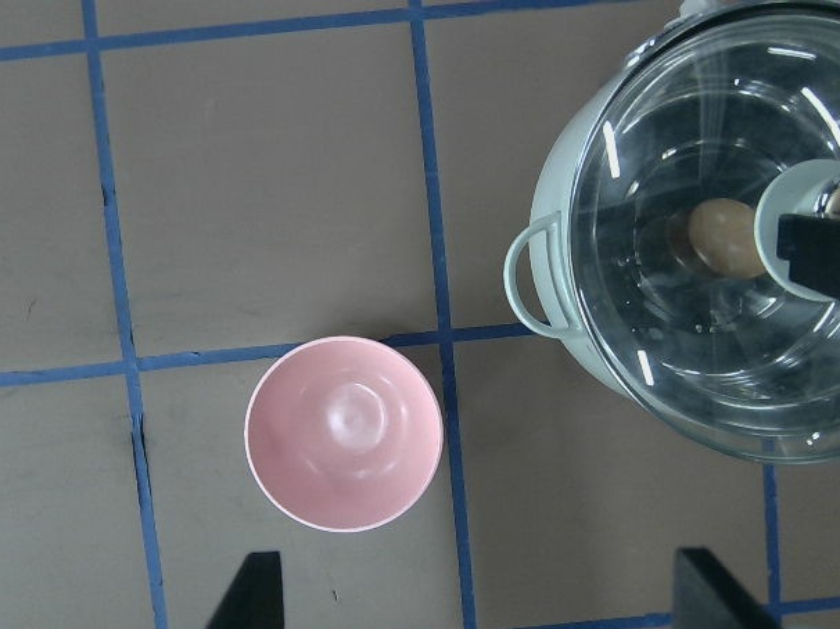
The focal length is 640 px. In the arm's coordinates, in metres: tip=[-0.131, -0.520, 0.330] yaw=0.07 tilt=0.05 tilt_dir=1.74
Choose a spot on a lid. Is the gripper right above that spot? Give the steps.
Lid: pixel (747, 93)
Spot straight below the gripper: (442, 387)
Error right in the picture ≈ 0.190 m
Error up in the picture ≈ 0.192 m
Picture right, in the arm's axes = (cos(yaw), sin(yaw)) = (cos(0.07), sin(0.07)) = (0.998, 0.070)
Picture up, in the arm's axes = (-sin(yaw), cos(yaw)) = (-0.070, 0.998)
Move = error right × picture right + error up × picture up = 0.190 × (0.998, 0.070) + 0.192 × (-0.070, 0.998) = (0.176, 0.205) m
New position = tip + move = (-0.131, -0.520) + (0.176, 0.205) = (0.045, -0.315) m
Distance to move = √(0.176² + 0.205²) = 0.270 m
Lined up (within 0.02 m)? 0.270 ≥ 0.02, so no
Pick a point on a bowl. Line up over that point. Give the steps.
Bowl: pixel (344, 432)
Spot straight below the gripper: (442, 387)
Error right in the picture ≈ -0.074 m
Error up in the picture ≈ -0.032 m
Picture right, in the arm's axes = (cos(yaw), sin(yaw)) = (cos(0.07), sin(0.07)) = (0.998, 0.070)
Picture up, in the arm's axes = (-sin(yaw), cos(yaw)) = (-0.070, 0.998)
Move = error right × picture right + error up × picture up = -0.074 × (0.998, 0.070) + (-0.032) × (-0.070, 0.998) = (-0.072, -0.037) m
New position = tip + move = (-0.131, -0.520) + (-0.072, -0.037) = (-0.203, -0.557) m
Distance to move = √((-0.072)² + (-0.037)²) = 0.081 m
Lined up to begin with (within 0.02 m)? 0.081 ≥ 0.02, so no
